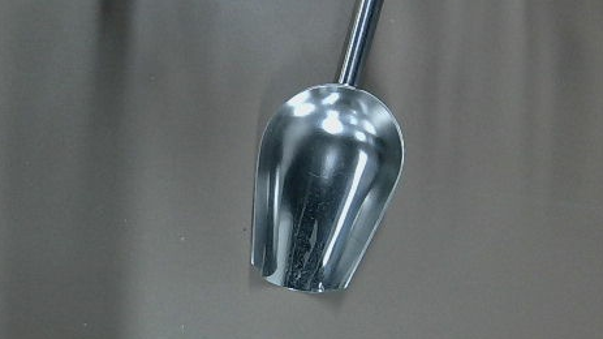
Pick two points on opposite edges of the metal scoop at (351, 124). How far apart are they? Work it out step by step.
Real size ≈ 8.4 cm
Opposite edges: (291, 98), (403, 147)
Apparent size = √((403 - 291)² + (147 - 98)²) = 122 px
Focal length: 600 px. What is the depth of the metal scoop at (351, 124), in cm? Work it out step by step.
Depth = focal length × real size / apparent size = 600 × 8.4 / 122 = 41.3 cm
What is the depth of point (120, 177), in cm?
44.3
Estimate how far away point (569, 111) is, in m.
0.456
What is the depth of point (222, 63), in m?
0.449
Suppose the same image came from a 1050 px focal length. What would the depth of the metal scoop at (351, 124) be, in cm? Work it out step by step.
Depth = focal length × real size / apparent size = 1050 × 8.4 / 122 = 72.3 cm
